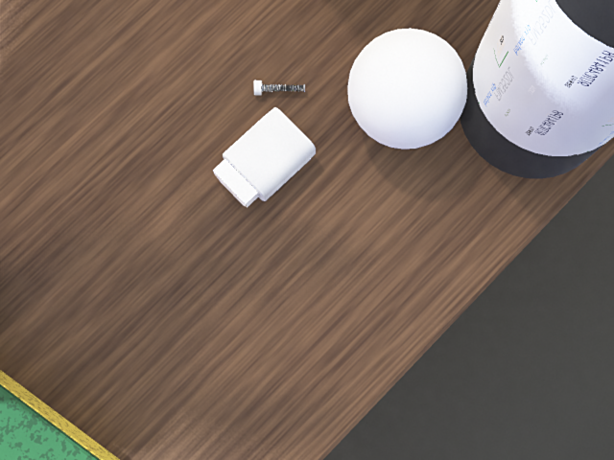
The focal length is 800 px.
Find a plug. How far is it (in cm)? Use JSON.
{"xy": [264, 158], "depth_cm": 38.8}
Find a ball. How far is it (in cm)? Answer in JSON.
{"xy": [407, 88], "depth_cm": 35.5}
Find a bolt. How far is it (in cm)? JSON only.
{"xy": [261, 87], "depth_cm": 40.8}
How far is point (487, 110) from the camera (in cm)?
36.2
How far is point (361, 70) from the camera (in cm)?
36.8
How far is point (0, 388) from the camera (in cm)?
35.6
